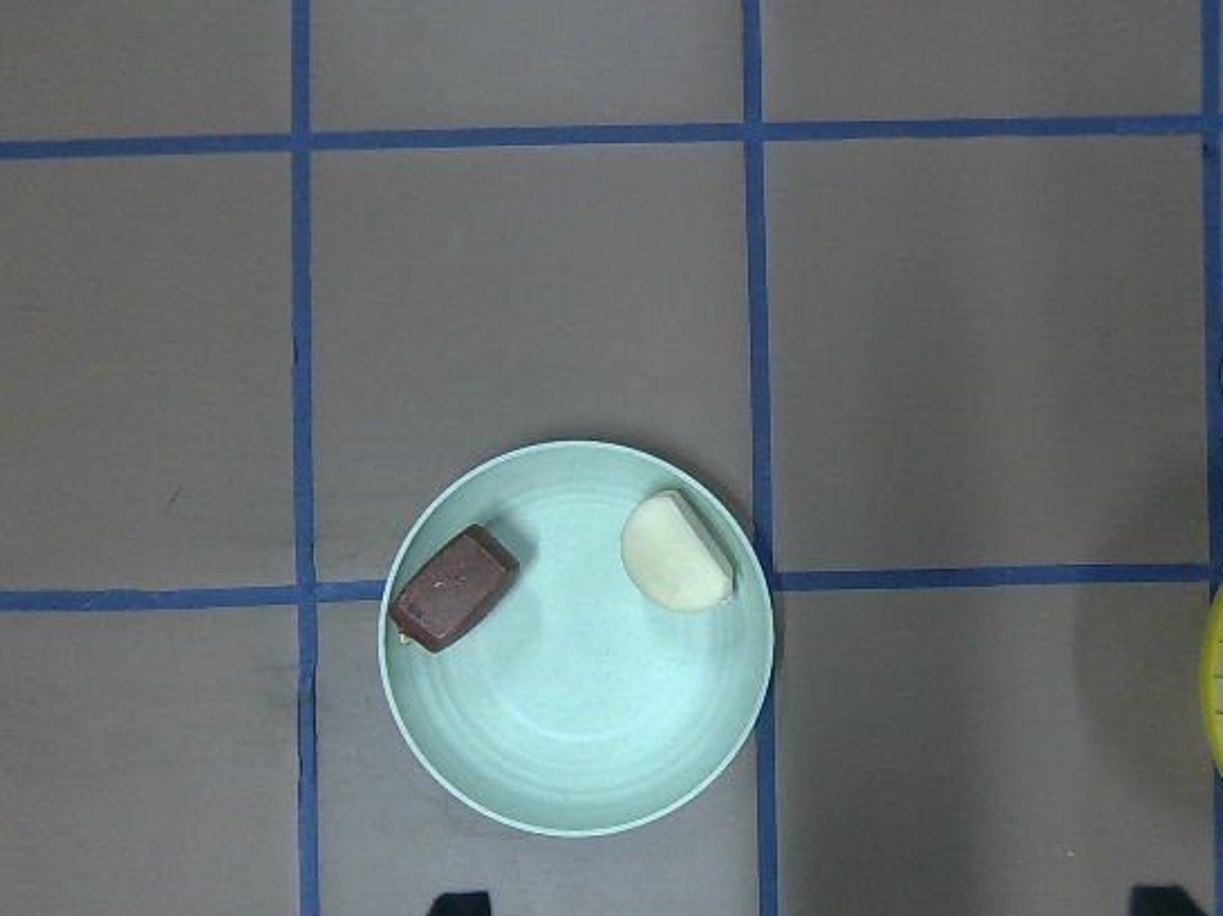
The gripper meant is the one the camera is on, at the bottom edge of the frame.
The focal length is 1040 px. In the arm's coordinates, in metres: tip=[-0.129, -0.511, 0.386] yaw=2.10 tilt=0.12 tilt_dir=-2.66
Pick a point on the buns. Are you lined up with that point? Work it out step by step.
Buns: at (675, 556)
Where the gripper would land: (744, 662)
Error right in the picture ≈ -0.034 m
Error up in the picture ≈ 0.056 m
Picture right, in the arm's axes = (cos(yaw), sin(yaw)) = (cos(2.10), sin(2.10)) = (-0.505, 0.863)
Picture up, in the arm's axes = (-sin(yaw), cos(yaw)) = (-0.863, -0.505)
Move = error right · picture right + error up · picture up = -0.034 · (-0.505, 0.863) + 0.056 · (-0.863, -0.505) = (-0.031, -0.058) m
New position = tip + move = (-0.129, -0.511) + (-0.031, -0.058) = (-0.160, -0.569) m
Distance to move = √((-0.031)² + (-0.058)²) = 0.066 m
Lined up (within 0.02 m)? 0.066 ≥ 0.02, so no
